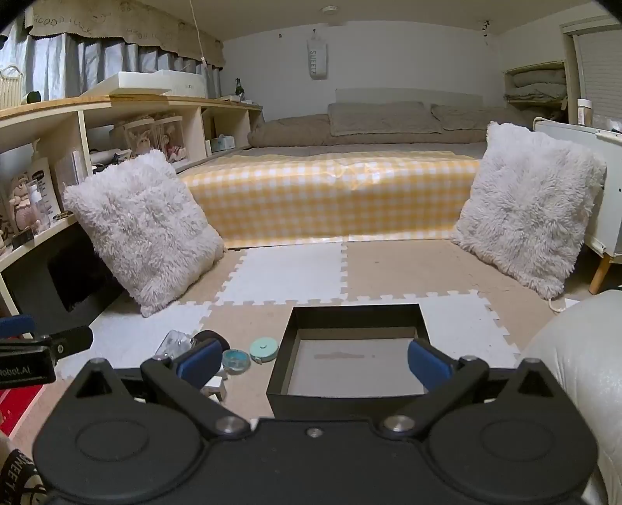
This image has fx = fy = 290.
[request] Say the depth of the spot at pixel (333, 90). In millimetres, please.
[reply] 1840
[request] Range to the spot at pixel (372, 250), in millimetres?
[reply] 766
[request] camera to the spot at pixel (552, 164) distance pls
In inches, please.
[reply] 17.2
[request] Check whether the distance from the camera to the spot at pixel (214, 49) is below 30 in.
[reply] no
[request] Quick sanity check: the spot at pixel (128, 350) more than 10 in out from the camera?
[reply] yes
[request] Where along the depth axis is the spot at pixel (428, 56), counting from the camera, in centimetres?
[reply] 161.8
